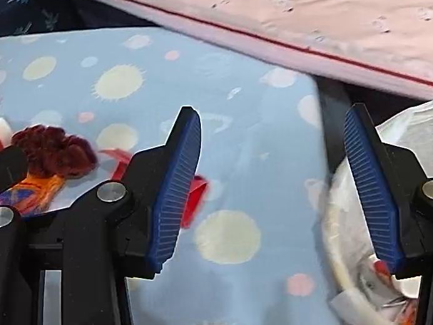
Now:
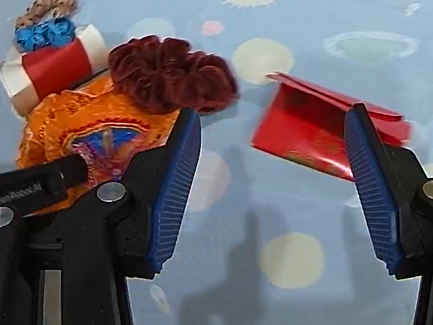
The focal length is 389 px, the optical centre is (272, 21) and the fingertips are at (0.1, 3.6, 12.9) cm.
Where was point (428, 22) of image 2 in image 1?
[243, 102]
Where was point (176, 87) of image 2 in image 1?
[51, 159]
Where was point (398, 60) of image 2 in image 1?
[213, 135]
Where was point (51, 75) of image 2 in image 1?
out of view
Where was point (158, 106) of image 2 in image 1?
[42, 173]
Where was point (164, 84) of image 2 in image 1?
[44, 158]
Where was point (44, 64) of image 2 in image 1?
out of view
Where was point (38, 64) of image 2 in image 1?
out of view
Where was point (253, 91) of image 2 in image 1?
[108, 162]
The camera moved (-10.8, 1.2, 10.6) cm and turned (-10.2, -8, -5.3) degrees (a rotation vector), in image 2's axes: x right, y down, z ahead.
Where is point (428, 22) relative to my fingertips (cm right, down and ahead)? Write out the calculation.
Match in image 1: (243, 102)
Lens distortion: too large to triangulate
Depth by eye ≈ 30.9 cm
Right of the camera ≈ 13.2 cm
Down from the camera ≈ 0.0 cm
From the fingertips = (right, down, depth) - fingertips = (13.2, 0.0, 30.9) - (0.1, 3.6, 12.9) = (13.1, -3.6, 18.0) cm
Between the fingers? no
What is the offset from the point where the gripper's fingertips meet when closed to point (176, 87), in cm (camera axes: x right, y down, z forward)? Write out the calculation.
Match in image 1: (51, 159)
Lens distortion: too large to triangulate
Depth by eye ≈ 23.6 cm
Right of the camera ≈ -6.0 cm
Down from the camera ≈ 4.1 cm
From the fingertips = (right, down, depth) - fingertips = (-6.0, 4.1, 23.6) - (0.1, 3.6, 12.9) = (-6.1, 0.5, 10.7) cm
Between the fingers? no
